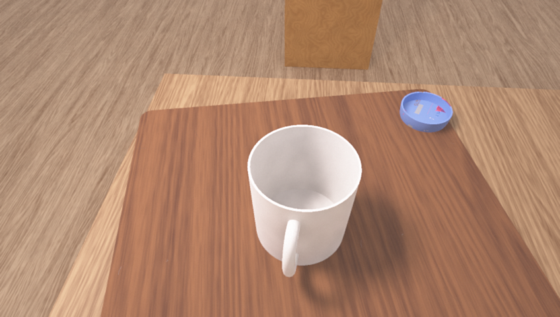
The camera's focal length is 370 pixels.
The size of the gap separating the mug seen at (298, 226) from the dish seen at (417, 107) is 0.155 metres.
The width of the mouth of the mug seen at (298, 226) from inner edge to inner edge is 0.089 metres.
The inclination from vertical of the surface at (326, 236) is 1 degree.
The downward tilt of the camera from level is 48 degrees.
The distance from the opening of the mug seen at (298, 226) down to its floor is 0.090 metres.
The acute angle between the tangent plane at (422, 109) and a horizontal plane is 0 degrees.
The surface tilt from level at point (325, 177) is 89 degrees.
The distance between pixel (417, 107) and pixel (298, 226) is 0.288 metres.
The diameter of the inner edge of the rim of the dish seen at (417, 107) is 0.059 metres.
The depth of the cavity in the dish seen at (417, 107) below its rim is 0.012 metres.
